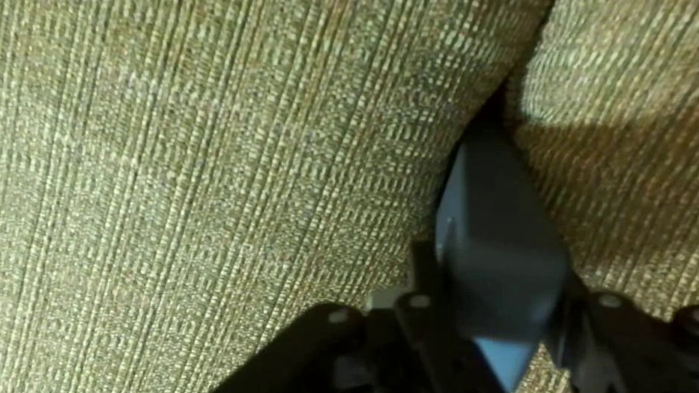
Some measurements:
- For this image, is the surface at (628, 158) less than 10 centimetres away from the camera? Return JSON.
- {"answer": false}
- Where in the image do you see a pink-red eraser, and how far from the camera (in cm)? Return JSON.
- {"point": null, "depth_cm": null}
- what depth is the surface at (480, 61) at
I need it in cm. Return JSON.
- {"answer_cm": 19.7}
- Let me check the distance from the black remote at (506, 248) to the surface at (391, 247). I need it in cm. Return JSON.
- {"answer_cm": 9.0}
